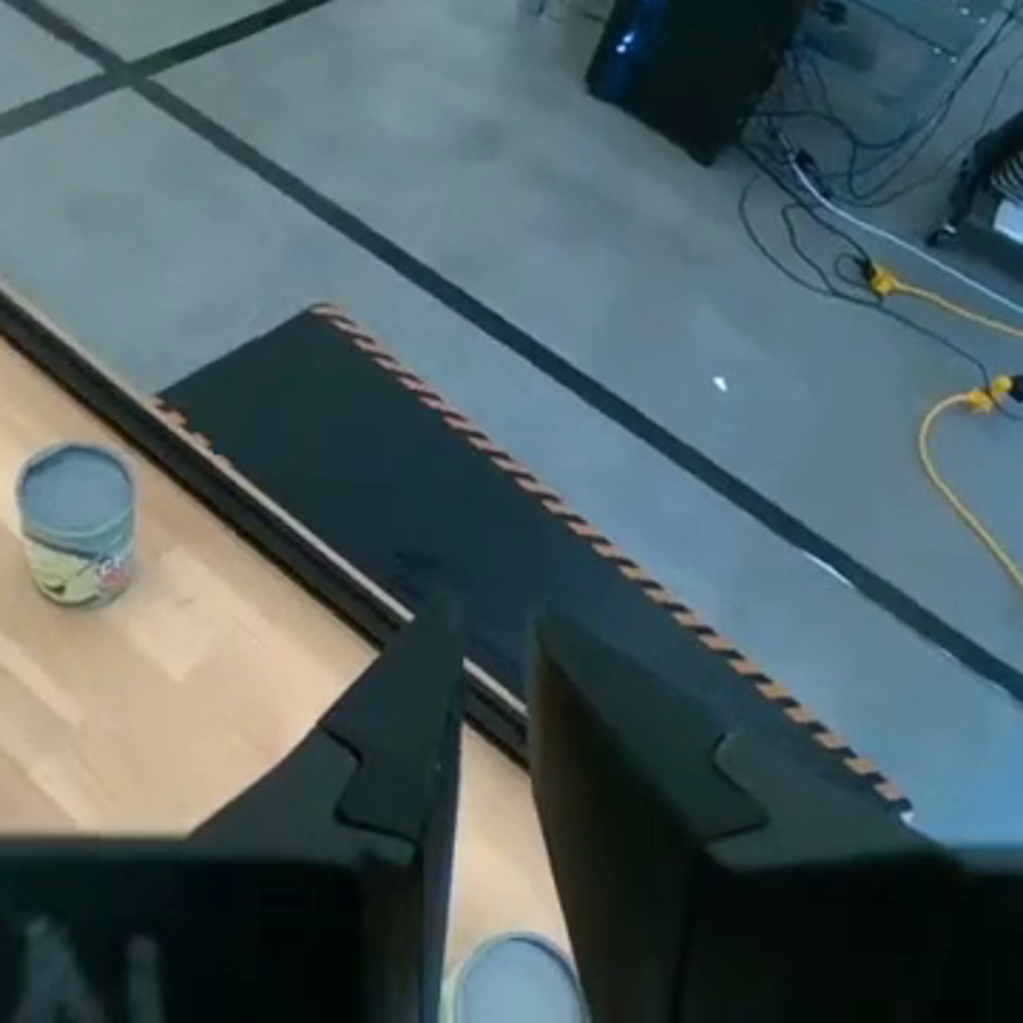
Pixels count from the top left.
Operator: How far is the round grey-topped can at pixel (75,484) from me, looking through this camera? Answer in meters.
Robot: The round grey-topped can at pixel (75,484) sits about 0.508 m away.
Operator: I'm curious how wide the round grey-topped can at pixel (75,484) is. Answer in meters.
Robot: I'd say 0.059 m.
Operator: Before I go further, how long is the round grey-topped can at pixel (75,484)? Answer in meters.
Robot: Best guess, 0.097 m.
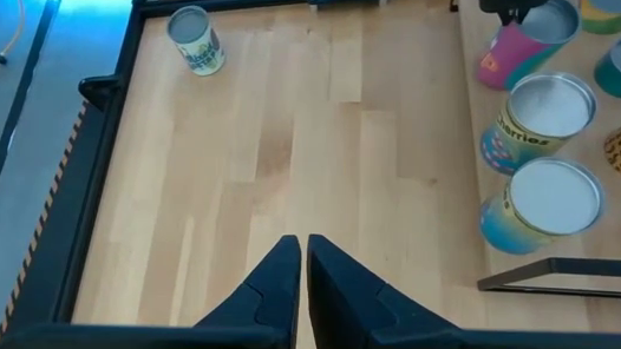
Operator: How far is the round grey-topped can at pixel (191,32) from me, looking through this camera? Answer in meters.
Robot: The round grey-topped can at pixel (191,32) sits about 0.551 m away.
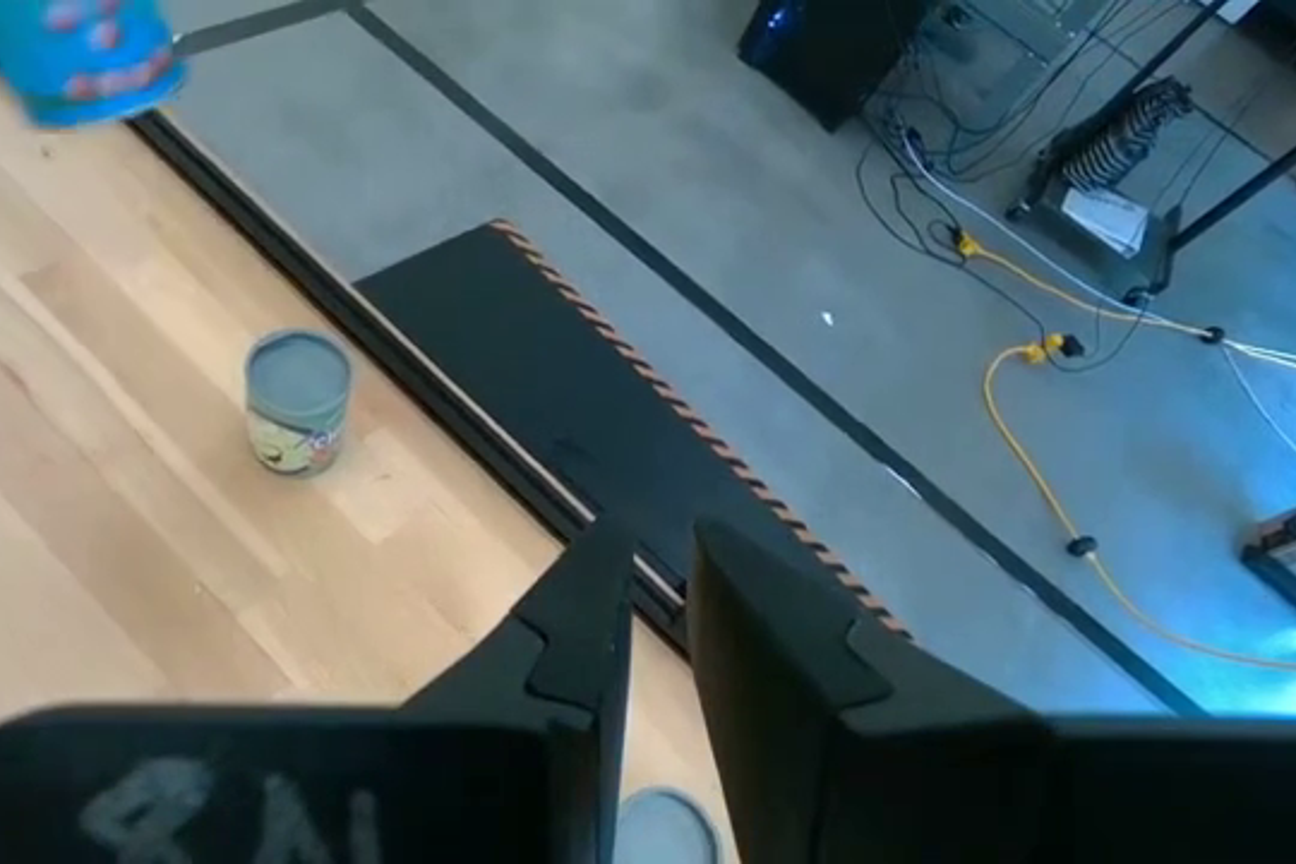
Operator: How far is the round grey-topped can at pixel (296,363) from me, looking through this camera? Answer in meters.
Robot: The round grey-topped can at pixel (296,363) sits about 0.482 m away.
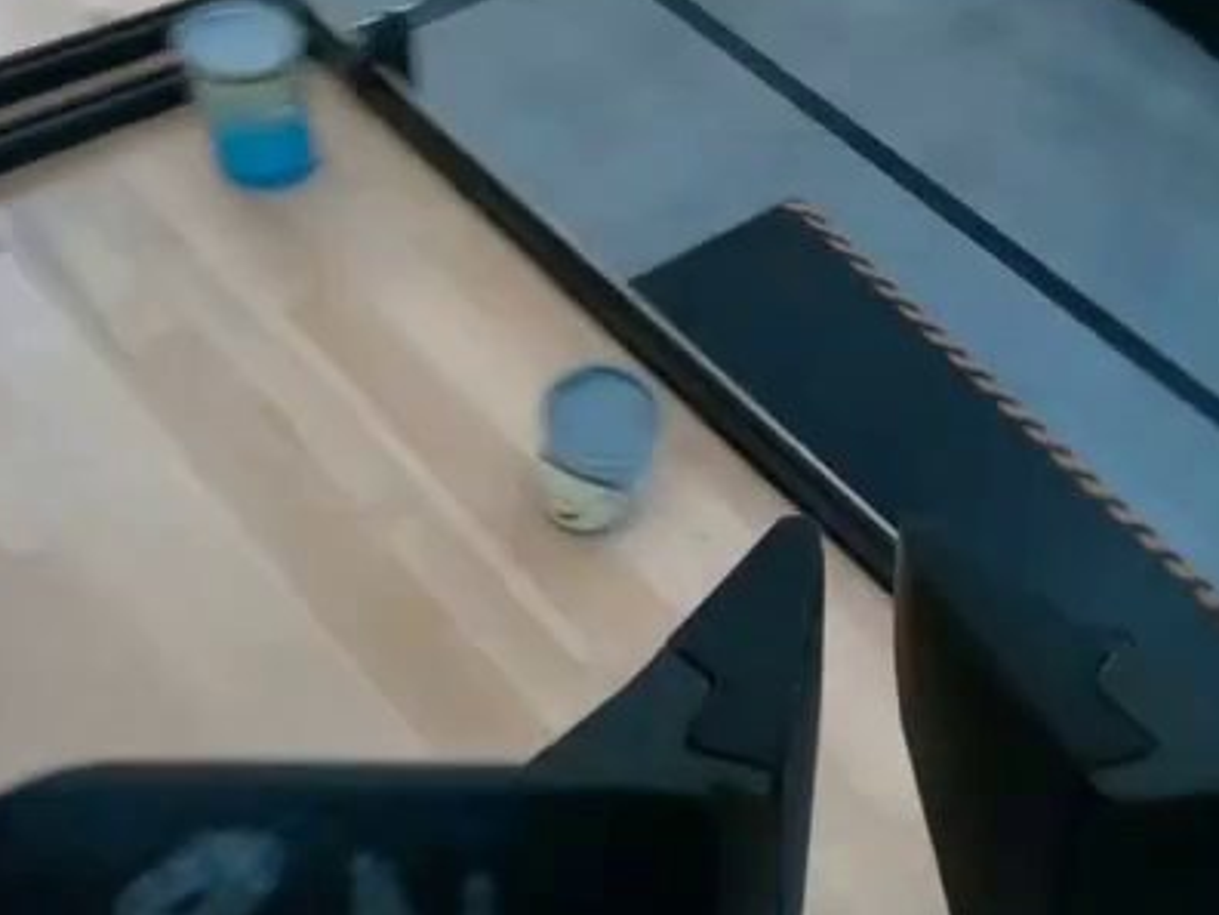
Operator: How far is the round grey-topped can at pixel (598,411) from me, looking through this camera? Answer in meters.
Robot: The round grey-topped can at pixel (598,411) sits about 0.521 m away.
